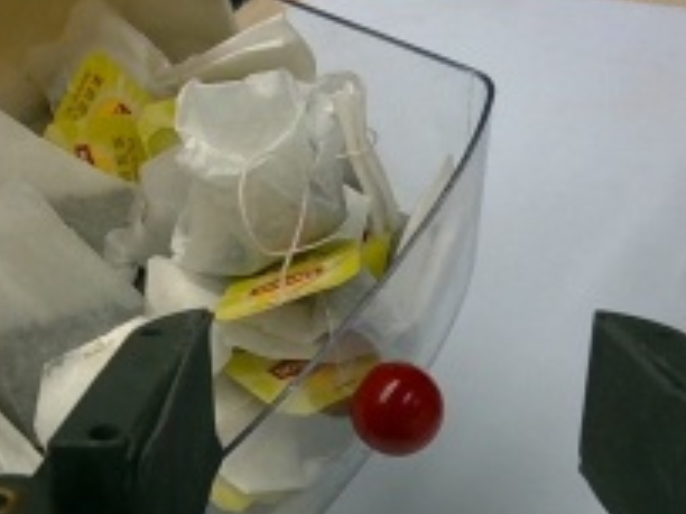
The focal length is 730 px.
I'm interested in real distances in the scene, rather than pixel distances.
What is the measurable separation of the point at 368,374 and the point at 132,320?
0.058m

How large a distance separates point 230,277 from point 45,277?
4.4 cm

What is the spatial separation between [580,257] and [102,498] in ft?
0.887

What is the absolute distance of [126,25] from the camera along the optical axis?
206 mm

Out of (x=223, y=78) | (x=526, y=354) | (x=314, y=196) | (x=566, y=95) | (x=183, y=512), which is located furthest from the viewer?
(x=566, y=95)

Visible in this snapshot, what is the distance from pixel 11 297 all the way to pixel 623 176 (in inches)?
10.65

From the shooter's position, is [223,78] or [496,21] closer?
[223,78]

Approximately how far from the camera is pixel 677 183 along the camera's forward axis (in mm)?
325

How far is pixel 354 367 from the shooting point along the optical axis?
137mm

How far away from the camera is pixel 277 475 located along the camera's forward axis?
0.123 metres

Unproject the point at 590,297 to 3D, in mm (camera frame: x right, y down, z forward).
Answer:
(99, 16, 293)

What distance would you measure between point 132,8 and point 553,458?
0.640 ft

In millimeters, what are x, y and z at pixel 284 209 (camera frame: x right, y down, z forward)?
(-11, -9, 142)

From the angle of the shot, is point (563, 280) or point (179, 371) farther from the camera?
point (563, 280)

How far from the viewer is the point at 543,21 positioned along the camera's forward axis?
43.4cm

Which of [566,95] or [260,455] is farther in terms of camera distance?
[566,95]

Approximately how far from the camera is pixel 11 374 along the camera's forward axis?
0.510ft

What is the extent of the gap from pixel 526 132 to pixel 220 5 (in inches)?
8.65

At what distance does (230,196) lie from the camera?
5.48 inches

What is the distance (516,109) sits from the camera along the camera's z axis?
0.384 m

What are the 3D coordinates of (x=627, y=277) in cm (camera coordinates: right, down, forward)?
(11.5, 0.8, 29.6)

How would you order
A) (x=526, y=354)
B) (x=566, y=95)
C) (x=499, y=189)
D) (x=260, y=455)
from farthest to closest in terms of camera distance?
(x=566, y=95) > (x=499, y=189) > (x=526, y=354) > (x=260, y=455)

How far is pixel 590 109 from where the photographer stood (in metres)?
0.372
